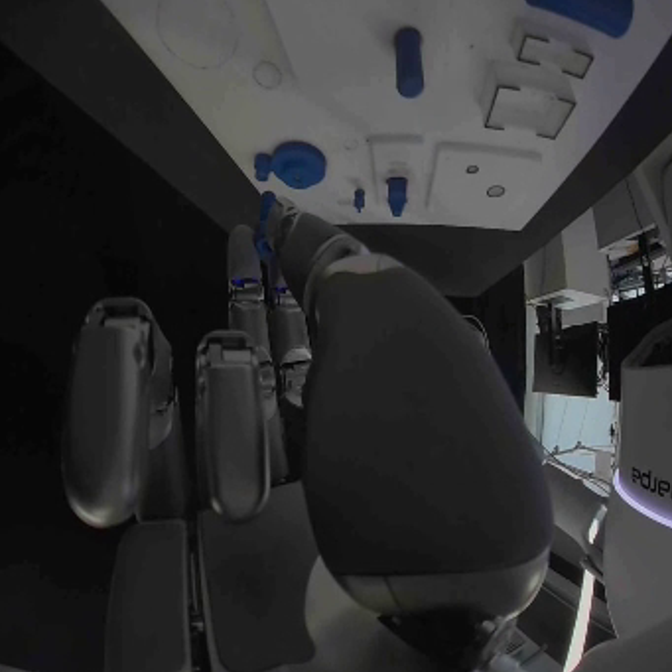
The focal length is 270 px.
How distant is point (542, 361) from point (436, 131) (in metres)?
2.031

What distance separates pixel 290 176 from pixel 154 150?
0.547 ft

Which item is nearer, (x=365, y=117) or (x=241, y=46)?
(x=241, y=46)

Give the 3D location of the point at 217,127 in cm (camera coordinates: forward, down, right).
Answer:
(21.1, -16.3, -11.6)

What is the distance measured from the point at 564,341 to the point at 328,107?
1999 millimetres

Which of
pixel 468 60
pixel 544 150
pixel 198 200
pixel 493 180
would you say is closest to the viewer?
pixel 468 60

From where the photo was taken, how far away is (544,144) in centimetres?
18.1

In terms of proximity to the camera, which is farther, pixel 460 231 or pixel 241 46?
pixel 460 231

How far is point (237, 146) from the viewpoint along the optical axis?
24.0 centimetres

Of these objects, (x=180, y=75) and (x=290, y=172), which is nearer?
(x=180, y=75)

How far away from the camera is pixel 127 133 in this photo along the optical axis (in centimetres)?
19.8

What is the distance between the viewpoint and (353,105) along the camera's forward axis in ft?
0.605

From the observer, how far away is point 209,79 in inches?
6.32

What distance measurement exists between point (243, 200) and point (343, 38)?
264 millimetres

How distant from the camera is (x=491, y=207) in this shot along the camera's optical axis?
0.970 feet

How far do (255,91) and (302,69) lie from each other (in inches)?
1.94

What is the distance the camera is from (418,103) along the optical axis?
0.175 m

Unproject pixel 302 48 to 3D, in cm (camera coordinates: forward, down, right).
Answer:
(13.4, -15.3, -2.2)

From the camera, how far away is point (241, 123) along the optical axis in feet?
0.686

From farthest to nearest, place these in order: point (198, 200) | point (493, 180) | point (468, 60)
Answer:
point (198, 200), point (493, 180), point (468, 60)

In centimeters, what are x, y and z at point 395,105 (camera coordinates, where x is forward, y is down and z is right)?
(18.0, -14.9, 4.9)

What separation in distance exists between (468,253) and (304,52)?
0.425m

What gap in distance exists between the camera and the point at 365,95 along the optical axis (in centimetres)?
17.3
